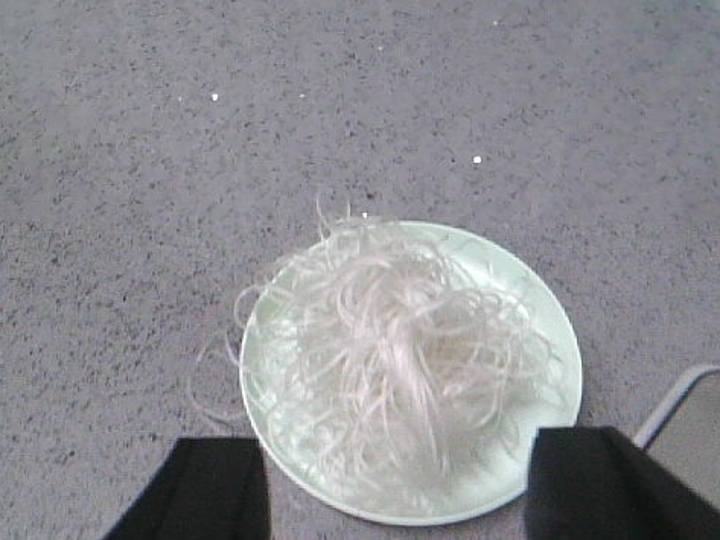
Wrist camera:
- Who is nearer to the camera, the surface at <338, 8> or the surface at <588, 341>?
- the surface at <588, 341>
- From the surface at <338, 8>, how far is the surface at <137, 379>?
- around 13.3 in
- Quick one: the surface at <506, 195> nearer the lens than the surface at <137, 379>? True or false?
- false
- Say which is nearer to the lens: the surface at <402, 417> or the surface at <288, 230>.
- the surface at <402, 417>
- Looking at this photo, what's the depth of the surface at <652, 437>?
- around 14.3 in
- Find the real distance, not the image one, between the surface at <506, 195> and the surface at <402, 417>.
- around 8.2 in
